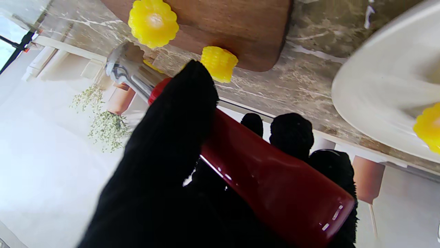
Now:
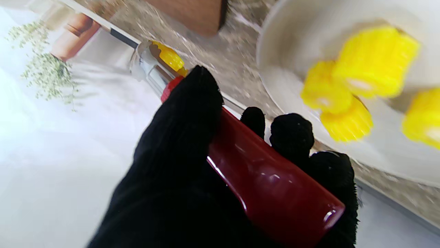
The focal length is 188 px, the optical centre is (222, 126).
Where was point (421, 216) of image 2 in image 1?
out of view
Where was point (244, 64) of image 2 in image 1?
[301, 88]
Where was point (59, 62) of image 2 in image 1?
[115, 117]
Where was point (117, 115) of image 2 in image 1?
hidden
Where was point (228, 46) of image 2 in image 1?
[282, 74]
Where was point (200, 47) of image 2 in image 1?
[247, 79]
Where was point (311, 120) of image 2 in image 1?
[396, 132]
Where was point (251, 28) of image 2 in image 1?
[312, 55]
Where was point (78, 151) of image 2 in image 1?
hidden
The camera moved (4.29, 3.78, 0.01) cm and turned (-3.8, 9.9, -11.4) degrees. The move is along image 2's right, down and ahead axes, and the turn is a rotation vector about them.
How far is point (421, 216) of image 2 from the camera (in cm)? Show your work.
Same point in image 1: out of view, so can't triangulate
Depth ~ 41.2 cm
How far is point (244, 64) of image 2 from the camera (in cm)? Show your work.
Same point in image 1: (301, 88)
Lens distortion: small
Without the rotation = (301, 88) rotated by (3.8, -9.9, 11.4) degrees = (273, 90)
Shift in x = 273 - 244 = 29 px
Pixels from centre = 273 - 222 = 51 px
Depth = (focal length * move right - pixels from centre * move ahead) / shift = (188 * 4.29 - 51 * 0.01) / 29 = (806.52 - 0.51) / 29 = 806.01 / 29 = 27.8 cm
